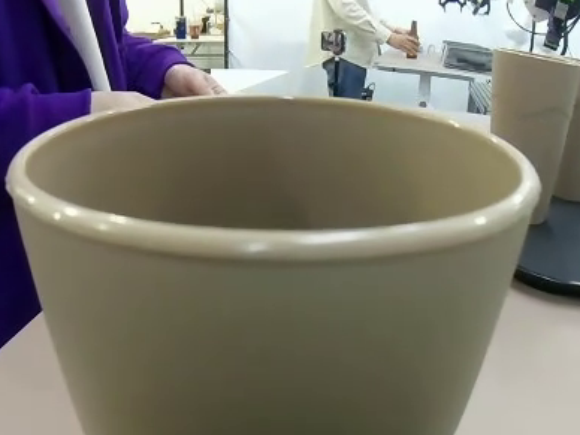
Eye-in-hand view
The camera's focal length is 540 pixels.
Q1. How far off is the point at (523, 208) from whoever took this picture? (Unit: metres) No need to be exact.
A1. 0.07

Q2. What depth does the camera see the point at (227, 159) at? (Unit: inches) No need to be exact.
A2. 5

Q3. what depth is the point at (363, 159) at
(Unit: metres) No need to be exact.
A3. 0.12

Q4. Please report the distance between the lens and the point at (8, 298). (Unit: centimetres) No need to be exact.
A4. 49

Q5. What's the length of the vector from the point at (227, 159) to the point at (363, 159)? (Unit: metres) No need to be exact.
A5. 0.03

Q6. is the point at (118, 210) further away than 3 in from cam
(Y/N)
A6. Y

